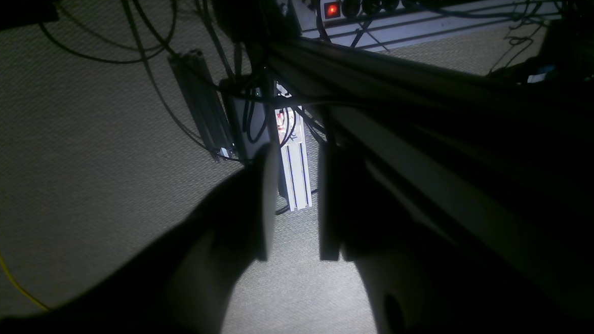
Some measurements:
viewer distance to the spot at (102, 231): 0.578 m.
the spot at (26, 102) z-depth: 0.462 m.
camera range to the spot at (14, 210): 0.527 m.
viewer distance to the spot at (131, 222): 0.585 m.
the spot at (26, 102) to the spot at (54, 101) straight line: 0.042 m.
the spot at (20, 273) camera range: 0.581 m.
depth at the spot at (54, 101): 0.469 m.
